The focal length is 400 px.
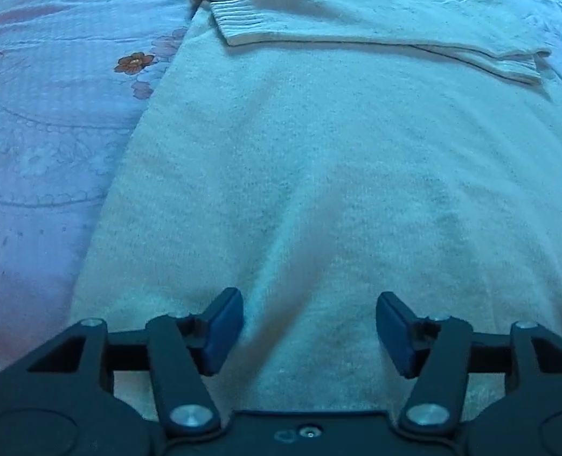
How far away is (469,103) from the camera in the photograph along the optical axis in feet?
0.907

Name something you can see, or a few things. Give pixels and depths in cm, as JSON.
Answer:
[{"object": "sweater", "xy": [348, 175], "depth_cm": 21.0}]

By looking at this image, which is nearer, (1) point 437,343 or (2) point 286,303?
(1) point 437,343

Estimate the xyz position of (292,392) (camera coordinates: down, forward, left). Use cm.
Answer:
(6.3, 14.5, -0.4)

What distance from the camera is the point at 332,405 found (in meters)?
0.143

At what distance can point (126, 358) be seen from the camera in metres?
0.093

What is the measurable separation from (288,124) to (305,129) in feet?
0.036

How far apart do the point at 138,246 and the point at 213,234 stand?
0.035m

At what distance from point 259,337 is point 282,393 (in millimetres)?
24

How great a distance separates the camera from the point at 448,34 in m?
0.336

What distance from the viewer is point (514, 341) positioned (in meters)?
0.082

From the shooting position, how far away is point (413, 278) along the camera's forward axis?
0.176 meters

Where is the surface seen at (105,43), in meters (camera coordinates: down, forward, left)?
(-0.153, 0.291, 0.152)

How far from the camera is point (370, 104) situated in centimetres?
25.3

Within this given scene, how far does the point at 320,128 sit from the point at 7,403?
0.211 metres

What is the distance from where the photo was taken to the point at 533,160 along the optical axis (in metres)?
0.246

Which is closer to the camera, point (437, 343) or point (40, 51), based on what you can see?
point (437, 343)

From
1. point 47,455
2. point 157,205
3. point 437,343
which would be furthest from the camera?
point 157,205
